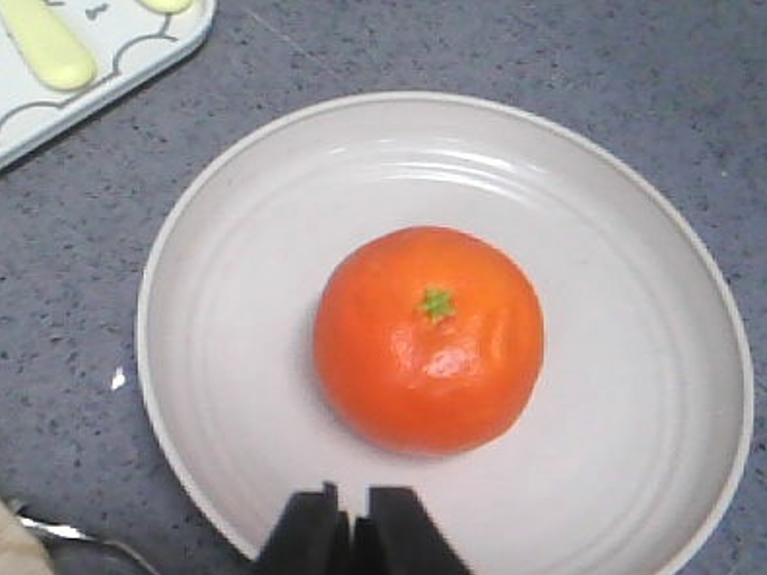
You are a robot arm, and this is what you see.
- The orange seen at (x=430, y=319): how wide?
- ~6.9 cm
